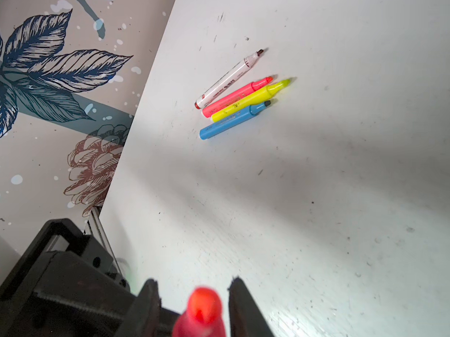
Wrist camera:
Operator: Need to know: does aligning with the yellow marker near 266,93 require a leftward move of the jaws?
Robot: Nope.
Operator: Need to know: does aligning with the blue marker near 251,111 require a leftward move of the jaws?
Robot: Nope.
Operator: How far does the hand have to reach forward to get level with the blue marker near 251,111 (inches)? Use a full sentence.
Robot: Counting only the direction the gripper points, the blue marker near 251,111 is ahead of the jaw tips by 9.0 in.
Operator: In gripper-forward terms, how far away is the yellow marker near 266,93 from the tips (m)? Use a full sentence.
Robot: The gripper's remaining advance to be level with the yellow marker near 266,93 is 0.228 m.
